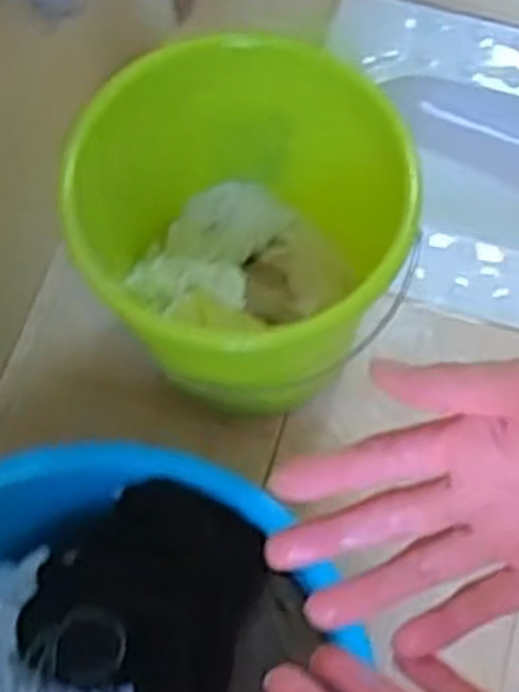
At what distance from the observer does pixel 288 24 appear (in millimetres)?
1339

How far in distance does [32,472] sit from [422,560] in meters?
0.604

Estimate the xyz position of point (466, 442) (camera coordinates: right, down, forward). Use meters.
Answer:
(0.077, 0.036, 0.365)

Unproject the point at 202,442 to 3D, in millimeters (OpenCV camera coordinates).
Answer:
(-61, 107, 1101)

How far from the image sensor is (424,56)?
1334 millimetres

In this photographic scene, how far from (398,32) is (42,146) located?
0.598 metres

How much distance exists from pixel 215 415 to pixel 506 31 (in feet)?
2.175

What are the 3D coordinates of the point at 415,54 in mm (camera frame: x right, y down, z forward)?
(210, -388, 1336)

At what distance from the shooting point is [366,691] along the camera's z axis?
36.9cm

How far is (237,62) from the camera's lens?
36.84 inches

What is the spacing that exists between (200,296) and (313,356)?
7.13 inches

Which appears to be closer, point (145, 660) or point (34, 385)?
point (145, 660)

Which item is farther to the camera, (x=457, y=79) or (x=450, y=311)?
(x=457, y=79)

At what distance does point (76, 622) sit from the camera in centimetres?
81.7

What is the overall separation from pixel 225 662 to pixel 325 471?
1.784 ft

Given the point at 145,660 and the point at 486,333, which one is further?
the point at 486,333

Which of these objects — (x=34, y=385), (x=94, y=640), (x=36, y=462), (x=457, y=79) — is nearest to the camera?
(x=94, y=640)

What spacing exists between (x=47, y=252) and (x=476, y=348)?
1.632ft

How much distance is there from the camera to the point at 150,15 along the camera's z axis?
107.6 cm

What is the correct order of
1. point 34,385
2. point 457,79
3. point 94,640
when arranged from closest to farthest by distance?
1. point 94,640
2. point 34,385
3. point 457,79

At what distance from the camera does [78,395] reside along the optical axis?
1137 millimetres

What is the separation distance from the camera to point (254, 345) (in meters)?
0.836

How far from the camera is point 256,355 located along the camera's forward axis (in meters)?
0.845
